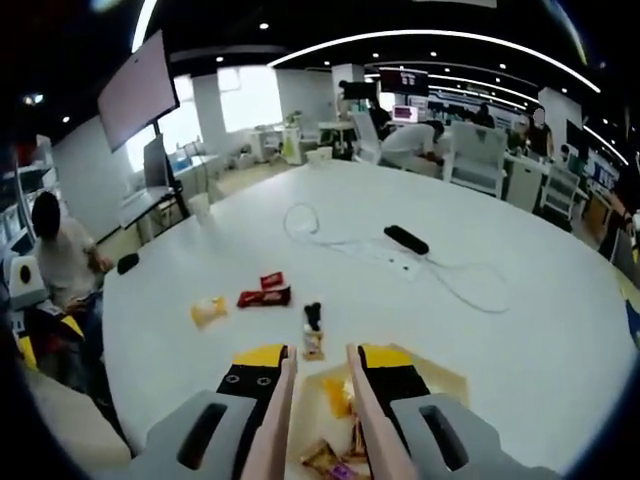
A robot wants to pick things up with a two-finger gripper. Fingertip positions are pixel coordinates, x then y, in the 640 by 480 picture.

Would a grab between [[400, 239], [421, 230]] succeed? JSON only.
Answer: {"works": false, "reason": "finger_hits_object"}

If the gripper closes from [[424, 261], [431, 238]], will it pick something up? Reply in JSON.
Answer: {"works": false, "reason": "slips"}

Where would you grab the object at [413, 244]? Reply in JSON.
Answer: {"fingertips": [[402, 255], [428, 243]]}

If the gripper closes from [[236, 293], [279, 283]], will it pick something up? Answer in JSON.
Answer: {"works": false, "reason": "finger_hits_object"}

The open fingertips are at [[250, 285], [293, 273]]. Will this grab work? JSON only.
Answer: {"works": true}

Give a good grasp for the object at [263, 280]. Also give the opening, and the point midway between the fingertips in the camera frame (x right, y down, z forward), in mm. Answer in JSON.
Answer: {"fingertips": [[251, 285], [294, 276]], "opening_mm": 84, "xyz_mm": [-94, 62, 384]}

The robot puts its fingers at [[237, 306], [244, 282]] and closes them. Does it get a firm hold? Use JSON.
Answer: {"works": false, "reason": "finger_hits_object"}

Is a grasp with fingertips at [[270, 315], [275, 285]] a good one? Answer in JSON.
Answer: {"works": true}

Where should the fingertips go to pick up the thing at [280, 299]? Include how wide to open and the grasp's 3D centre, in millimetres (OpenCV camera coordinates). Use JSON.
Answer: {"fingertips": [[262, 289], [269, 310]], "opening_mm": 54, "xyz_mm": [-98, 89, 348]}

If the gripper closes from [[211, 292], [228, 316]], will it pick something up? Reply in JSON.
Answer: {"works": false, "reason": "slips"}

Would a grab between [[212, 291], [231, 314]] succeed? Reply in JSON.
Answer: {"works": false, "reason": "slips"}

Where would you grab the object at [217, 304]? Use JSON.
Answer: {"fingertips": [[201, 300], [209, 328]]}

